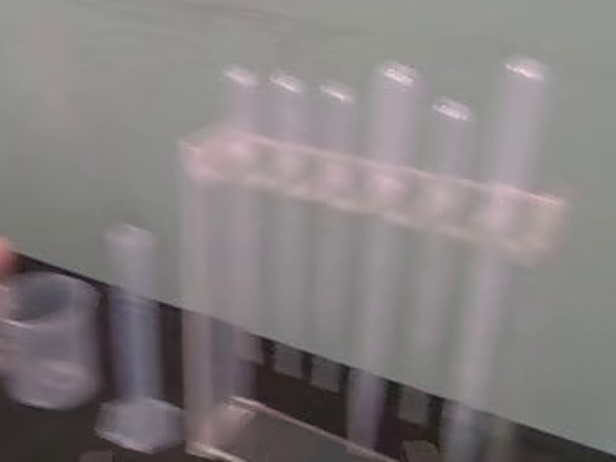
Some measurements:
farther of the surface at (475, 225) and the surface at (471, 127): The surface at (471, 127)
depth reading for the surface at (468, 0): 609 millimetres
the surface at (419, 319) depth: 698 millimetres
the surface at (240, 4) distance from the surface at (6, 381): 429 millimetres
